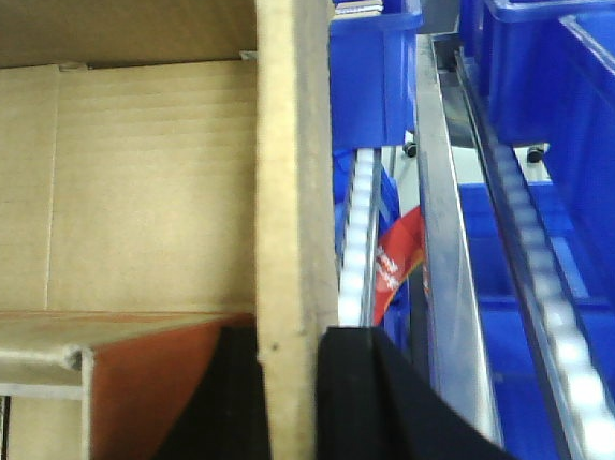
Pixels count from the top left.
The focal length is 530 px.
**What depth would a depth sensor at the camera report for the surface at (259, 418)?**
8.3 cm, roughly.

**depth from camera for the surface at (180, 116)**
The camera is 28.9 cm from the surface at (180, 116).

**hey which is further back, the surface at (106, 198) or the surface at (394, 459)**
The surface at (106, 198) is the more distant one.

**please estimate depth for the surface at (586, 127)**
Roughly 50.0 cm from the viewpoint.

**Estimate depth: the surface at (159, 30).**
Depth: 25.8 cm.

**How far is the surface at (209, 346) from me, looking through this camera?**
Around 16.0 cm.

